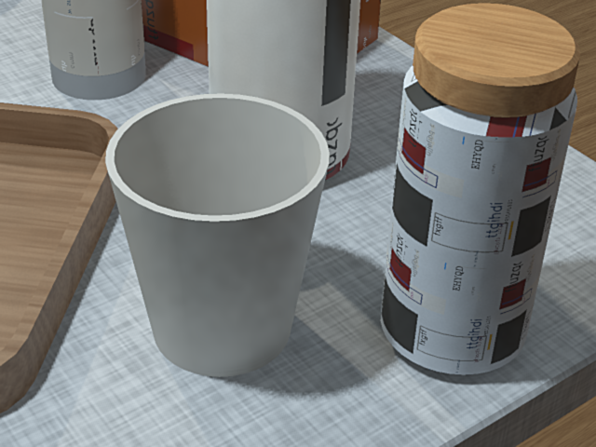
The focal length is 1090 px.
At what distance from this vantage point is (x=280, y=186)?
0.437 m

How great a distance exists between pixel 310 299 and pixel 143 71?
0.199 m

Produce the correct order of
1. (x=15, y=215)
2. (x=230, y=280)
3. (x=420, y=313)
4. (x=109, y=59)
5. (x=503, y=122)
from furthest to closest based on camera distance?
1. (x=109, y=59)
2. (x=15, y=215)
3. (x=420, y=313)
4. (x=230, y=280)
5. (x=503, y=122)

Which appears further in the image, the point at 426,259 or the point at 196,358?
the point at 196,358

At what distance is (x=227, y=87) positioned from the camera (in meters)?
0.496

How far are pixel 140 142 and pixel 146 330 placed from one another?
0.268 feet

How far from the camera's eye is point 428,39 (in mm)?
367

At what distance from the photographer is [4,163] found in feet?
1.753

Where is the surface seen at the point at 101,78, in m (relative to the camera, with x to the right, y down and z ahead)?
(-0.104, -0.077, 0.580)

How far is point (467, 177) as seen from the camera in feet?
1.212

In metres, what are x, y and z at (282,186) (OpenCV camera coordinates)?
(-0.006, -0.015, 0.436)

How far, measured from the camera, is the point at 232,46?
48.0 cm

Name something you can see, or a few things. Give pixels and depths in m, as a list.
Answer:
- cup (219,262): 0.381 m

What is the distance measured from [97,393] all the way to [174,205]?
0.266 feet

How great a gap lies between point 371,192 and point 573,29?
2.051 meters

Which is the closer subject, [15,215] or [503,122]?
[503,122]

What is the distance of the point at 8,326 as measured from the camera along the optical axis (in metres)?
0.445

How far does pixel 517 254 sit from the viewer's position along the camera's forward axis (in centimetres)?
39.3
